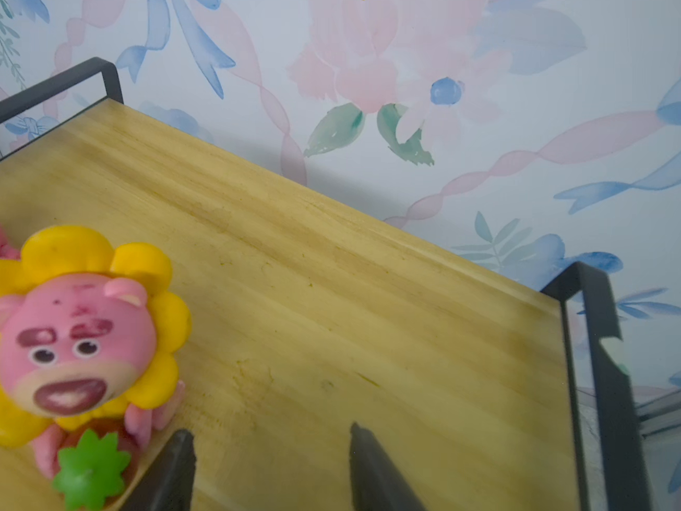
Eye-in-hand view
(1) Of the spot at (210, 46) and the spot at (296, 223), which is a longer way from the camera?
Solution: The spot at (210, 46).
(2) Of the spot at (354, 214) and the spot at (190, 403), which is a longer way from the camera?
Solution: The spot at (354, 214).
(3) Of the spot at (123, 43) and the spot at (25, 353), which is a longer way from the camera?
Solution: The spot at (123, 43).
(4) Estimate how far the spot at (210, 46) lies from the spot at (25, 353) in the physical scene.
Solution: 41.3 centimetres.
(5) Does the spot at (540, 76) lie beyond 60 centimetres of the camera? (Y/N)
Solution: N.
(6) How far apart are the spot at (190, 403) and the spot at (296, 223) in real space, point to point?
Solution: 9.8 centimetres.
